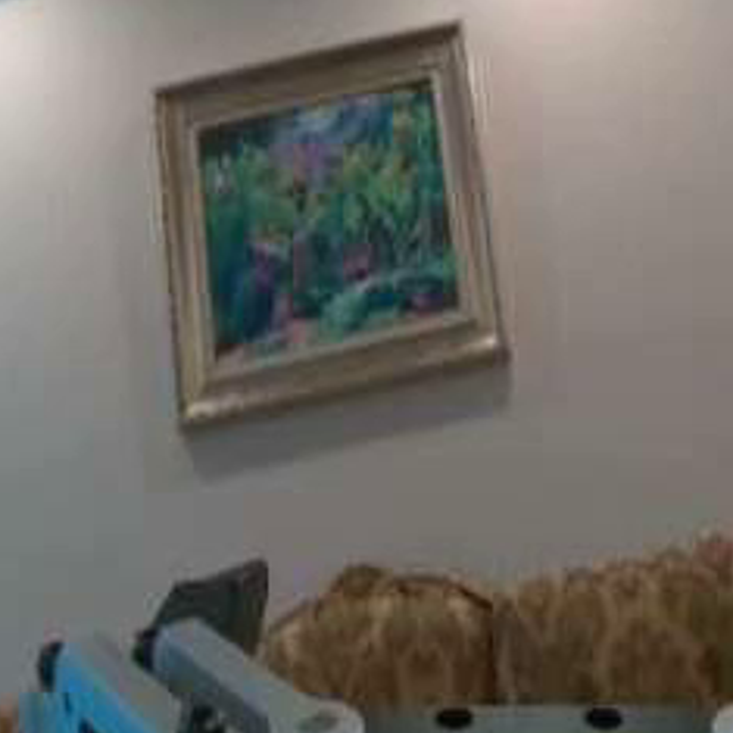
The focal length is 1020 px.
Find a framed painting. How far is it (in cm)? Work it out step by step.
Pixel: (332, 223)
Opposite edges: (166, 251), (487, 202)
Apparent span = √((487 − 166)² + (251 − 202)²) = 325 px
Real span ≈ 77.8 cm
Distance from the camera = focal length × real span ÷ apparent span = 1020 × 77.8 ÷ 325 = 244.2 cm
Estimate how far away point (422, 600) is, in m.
2.074
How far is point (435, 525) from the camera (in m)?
2.316
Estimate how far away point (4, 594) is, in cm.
230.6
